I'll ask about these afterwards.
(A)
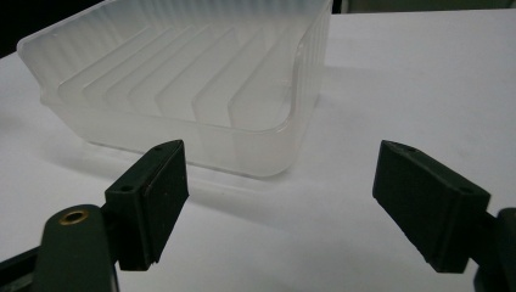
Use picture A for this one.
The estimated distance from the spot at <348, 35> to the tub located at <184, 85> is 0.251 m.
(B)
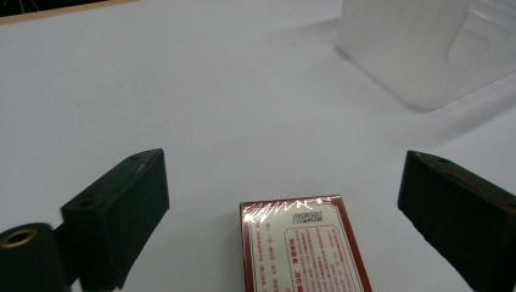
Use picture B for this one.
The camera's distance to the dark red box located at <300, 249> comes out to 0.133 m.
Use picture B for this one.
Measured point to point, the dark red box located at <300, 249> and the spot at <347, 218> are 0.032 m apart.
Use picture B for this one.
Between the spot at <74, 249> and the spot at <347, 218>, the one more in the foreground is the spot at <74, 249>.
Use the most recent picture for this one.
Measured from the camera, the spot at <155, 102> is 0.232 m away.
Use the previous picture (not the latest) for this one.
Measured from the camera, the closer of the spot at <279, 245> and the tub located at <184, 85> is the spot at <279, 245>.
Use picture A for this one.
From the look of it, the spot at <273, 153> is 0.166 m from the camera.
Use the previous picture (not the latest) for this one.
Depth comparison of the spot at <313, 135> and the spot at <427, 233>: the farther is the spot at <313, 135>.
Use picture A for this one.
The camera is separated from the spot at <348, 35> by 0.345 m.
